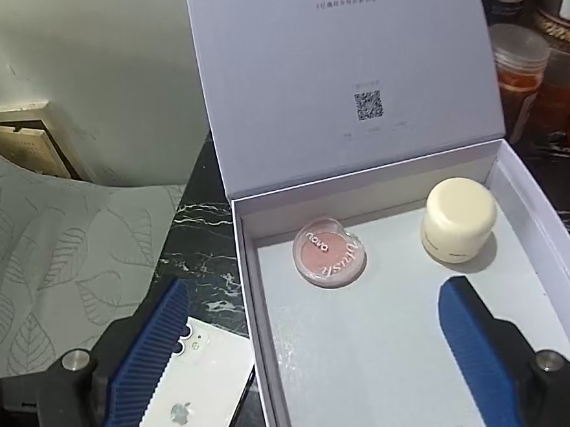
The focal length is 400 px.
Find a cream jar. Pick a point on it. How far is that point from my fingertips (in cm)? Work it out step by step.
Where the fingertips would meet: at (314, 273), depth ≈ 13.1 cm
Cream jar: at (458, 220), depth ≈ 26.3 cm
Ahead = object depth − fingertip depth = 26.3 − 13.1 = 13.2 cm
Right of the fingertips ≈ 10.0 cm
Down from the fingertips ≈ 0.0 cm
Total distance = √(ahead² + right² + down²) = √(13.2² + 10.0² + 0.0²) = 16.6 cm
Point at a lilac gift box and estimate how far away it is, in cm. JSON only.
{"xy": [340, 28], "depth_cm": 27.2}
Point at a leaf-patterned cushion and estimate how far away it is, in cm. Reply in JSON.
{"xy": [12, 267], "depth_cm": 57.6}
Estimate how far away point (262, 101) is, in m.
0.27
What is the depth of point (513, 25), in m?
0.31
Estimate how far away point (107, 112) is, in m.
0.65
